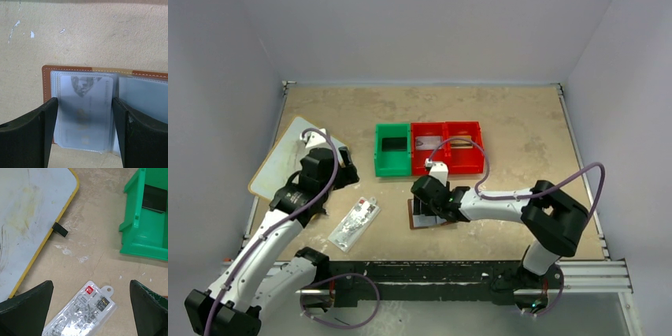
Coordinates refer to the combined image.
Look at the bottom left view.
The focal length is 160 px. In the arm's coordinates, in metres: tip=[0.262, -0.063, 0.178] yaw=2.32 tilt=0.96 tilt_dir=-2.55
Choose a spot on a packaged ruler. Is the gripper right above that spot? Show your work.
Packaged ruler: pixel (79, 315)
Spot straight below the gripper: (76, 279)
Error right in the picture ≈ 0.007 m
Error up in the picture ≈ -0.070 m
Picture right, in the arm's axes = (cos(yaw), sin(yaw)) = (cos(2.32), sin(2.32)) = (-0.681, 0.732)
Picture up, in the arm's axes = (-sin(yaw), cos(yaw)) = (-0.732, -0.681)
Move = error right × picture right + error up × picture up = 0.007 × (-0.681, 0.732) + (-0.070) × (-0.732, -0.681) = (0.046, 0.053) m
New position = tip + move = (0.262, -0.063) + (0.046, 0.053) = (0.308, -0.010) m
Distance to move = √(0.046² + 0.053²) = 0.070 m
Lined up (within 0.02 m)? 0.070 ≥ 0.02, so no
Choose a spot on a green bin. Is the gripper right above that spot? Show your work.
Green bin: pixel (157, 236)
Spot straight below the gripper: (76, 279)
Error right in the picture ≈ 0.184 m
Error up in the picture ≈ 0.097 m
Picture right, in the arm's axes = (cos(yaw), sin(yaw)) = (cos(2.32), sin(2.32)) = (-0.681, 0.732)
Picture up, in the arm's axes = (-sin(yaw), cos(yaw)) = (-0.732, -0.681)
Move = error right × picture right + error up × picture up = 0.184 × (-0.681, 0.732) + 0.097 × (-0.732, -0.681) = (-0.196, 0.069) m
New position = tip + move = (0.262, -0.063) + (-0.196, 0.069) = (0.066, 0.006) m
Distance to move = √((-0.196)² + 0.069²) = 0.208 m
Lined up (within 0.02 m)? 0.208 ≥ 0.02, so no
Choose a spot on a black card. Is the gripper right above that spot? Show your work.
Black card: pixel (155, 198)
Spot straight below the gripper: (76, 279)
Error right in the picture ≈ 0.175 m
Error up in the picture ≈ 0.182 m
Picture right, in the arm's axes = (cos(yaw), sin(yaw)) = (cos(2.32), sin(2.32)) = (-0.681, 0.732)
Picture up, in the arm's axes = (-sin(yaw), cos(yaw)) = (-0.732, -0.681)
Move = error right × picture right + error up × picture up = 0.175 × (-0.681, 0.732) + 0.182 × (-0.732, -0.681) = (-0.252, 0.004) m
New position = tip + move = (0.262, -0.063) + (-0.252, 0.004) = (0.010, -0.059) m
Distance to move = √((-0.252)² + 0.004²) = 0.252 m
Lined up (within 0.02 m)? 0.252 ≥ 0.02, so no
